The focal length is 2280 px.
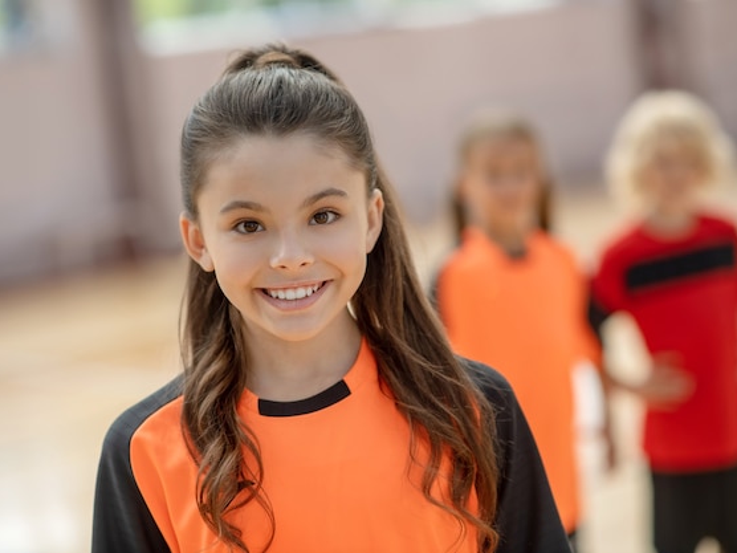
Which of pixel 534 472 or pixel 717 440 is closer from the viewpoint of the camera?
pixel 534 472

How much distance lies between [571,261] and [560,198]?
14719mm

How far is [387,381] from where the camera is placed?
9.40 feet

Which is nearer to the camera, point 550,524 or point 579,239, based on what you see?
point 550,524

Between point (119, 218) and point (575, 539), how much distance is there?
14.0 metres

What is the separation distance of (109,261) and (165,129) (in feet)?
4.83

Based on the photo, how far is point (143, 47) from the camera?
19.0 metres

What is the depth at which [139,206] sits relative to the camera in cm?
1907

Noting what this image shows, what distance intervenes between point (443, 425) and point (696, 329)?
272 cm

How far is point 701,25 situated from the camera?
24.0 meters

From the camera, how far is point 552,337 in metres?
5.17

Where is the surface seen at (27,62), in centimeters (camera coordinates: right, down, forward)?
(-275, -172, 1834)

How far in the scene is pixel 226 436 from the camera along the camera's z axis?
2730 mm

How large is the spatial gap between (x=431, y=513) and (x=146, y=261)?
15825 mm

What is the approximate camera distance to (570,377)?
5.19 meters

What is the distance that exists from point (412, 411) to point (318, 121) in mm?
384

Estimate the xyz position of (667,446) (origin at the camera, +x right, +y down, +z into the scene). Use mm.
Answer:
(706, 401, 5387)

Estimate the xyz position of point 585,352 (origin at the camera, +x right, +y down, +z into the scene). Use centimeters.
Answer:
(52, 18, 544)

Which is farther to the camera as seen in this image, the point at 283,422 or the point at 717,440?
the point at 717,440

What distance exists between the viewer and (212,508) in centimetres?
266

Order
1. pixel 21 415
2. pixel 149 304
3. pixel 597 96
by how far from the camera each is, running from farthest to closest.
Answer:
pixel 597 96 → pixel 149 304 → pixel 21 415

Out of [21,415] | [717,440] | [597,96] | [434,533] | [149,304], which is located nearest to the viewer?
[434,533]

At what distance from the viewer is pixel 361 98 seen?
820 inches
